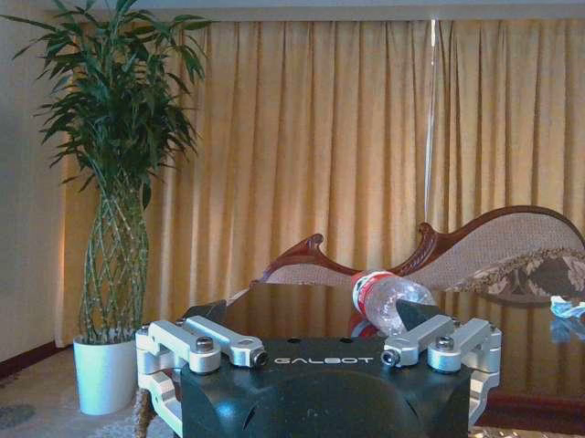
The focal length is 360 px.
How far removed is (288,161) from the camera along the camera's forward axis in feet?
7.953

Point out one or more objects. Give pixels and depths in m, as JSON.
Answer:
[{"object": "bottle", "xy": [388, 300], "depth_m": 0.398}]

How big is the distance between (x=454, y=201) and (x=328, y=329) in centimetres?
220.1

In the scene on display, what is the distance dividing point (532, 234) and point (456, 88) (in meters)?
1.152

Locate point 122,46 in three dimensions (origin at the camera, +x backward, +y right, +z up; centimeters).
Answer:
(-180.5, -87.6, 90.1)

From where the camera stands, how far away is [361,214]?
94.23 inches

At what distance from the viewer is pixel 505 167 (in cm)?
235.4

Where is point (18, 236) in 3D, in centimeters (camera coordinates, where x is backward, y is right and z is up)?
(-216.1, -167.8, -8.1)

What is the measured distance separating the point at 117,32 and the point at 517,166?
97.73 inches

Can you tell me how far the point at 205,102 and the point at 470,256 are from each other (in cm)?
191.5

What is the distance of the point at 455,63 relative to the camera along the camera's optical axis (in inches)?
93.75

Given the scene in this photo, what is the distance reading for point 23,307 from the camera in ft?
7.255

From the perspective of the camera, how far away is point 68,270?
98.49 inches

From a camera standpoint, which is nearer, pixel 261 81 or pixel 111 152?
pixel 111 152

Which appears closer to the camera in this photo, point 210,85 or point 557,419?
point 557,419

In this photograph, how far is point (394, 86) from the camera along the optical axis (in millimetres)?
2391

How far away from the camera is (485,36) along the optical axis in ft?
7.816
